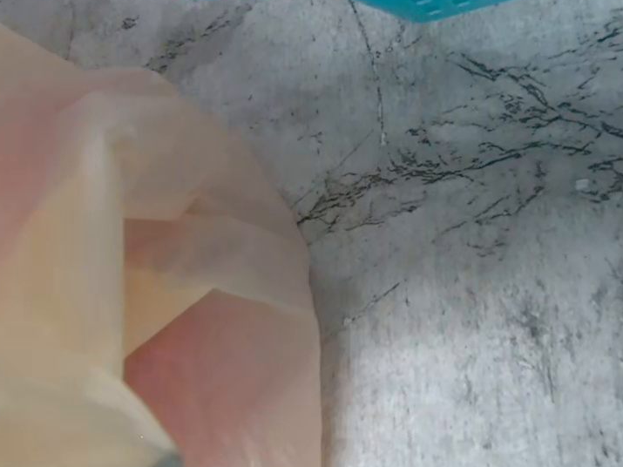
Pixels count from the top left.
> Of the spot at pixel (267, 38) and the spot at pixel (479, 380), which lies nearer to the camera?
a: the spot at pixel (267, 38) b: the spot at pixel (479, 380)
b
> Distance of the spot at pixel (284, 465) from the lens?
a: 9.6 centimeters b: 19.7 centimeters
b
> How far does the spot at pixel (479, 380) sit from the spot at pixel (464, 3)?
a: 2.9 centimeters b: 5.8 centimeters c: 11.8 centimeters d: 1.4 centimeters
c
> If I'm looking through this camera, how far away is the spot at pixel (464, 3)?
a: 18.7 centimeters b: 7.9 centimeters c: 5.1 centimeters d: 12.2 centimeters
a
